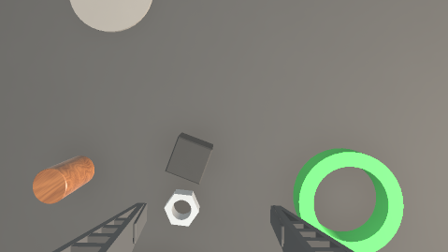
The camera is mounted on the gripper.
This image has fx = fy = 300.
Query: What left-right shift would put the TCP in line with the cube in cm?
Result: left by 2.0 centimetres
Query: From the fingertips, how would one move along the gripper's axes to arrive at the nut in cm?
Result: left by 3.5 centimetres, down by 7.7 centimetres, forward by 17.6 centimetres
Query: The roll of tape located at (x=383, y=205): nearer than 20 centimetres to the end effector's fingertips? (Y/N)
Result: N
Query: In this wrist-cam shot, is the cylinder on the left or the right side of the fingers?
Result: left
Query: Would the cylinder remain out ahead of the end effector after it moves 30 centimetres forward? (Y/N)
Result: N
